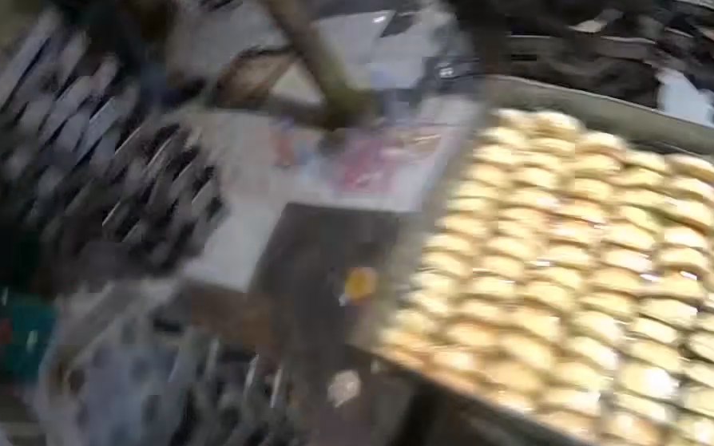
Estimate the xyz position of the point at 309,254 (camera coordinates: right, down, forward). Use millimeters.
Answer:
(-167, 109, 1732)

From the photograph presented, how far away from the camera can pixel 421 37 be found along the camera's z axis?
87.10 inches

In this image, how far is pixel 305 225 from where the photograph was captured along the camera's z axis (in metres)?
1.85

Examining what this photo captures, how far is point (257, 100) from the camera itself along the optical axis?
2550 mm

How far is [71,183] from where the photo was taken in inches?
57.85

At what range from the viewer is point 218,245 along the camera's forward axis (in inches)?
75.59

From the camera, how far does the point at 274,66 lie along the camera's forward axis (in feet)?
8.41

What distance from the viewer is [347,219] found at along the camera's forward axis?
177.2 cm

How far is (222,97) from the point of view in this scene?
2650 millimetres

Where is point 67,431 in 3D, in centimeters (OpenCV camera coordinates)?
(-76.4, 50.6, 104.0)

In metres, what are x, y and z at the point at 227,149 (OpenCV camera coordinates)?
(-0.588, -0.333, 2.179)

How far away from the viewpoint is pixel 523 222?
748mm
